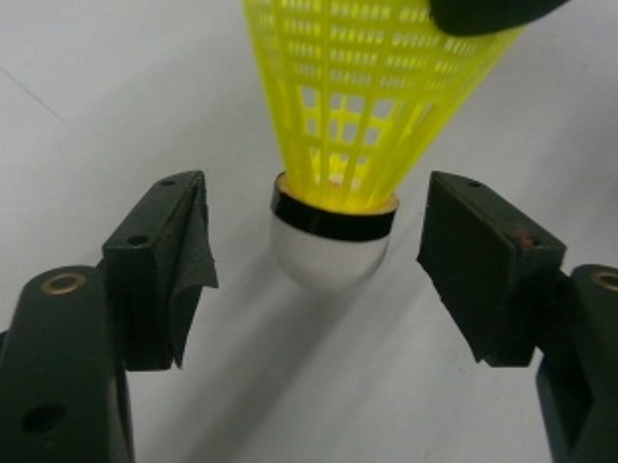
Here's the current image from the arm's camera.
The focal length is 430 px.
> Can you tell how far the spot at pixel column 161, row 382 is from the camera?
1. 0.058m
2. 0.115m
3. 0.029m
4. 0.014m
2
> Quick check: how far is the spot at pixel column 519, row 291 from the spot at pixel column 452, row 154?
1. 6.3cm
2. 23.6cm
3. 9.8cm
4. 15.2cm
3
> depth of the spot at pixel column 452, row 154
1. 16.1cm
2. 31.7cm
1
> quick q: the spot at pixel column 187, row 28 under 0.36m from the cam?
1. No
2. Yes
2
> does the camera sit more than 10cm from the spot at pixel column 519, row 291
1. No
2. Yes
1
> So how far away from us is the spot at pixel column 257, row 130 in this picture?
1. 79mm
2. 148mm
2
